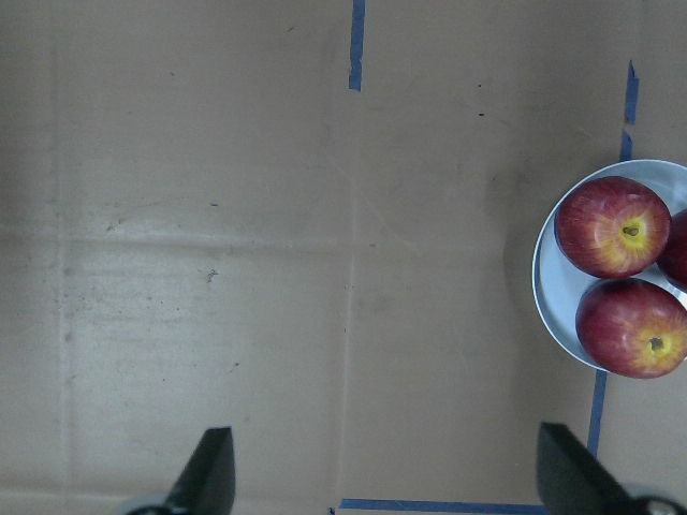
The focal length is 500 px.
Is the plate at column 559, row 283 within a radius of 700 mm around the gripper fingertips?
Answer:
yes
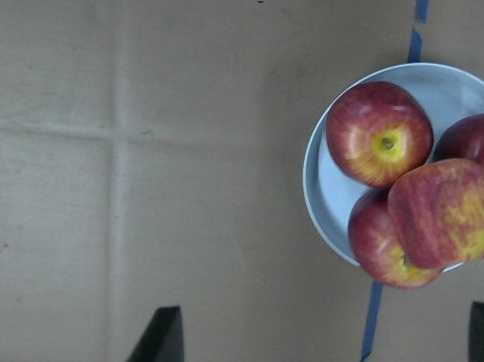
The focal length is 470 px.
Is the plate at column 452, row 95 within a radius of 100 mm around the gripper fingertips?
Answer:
no
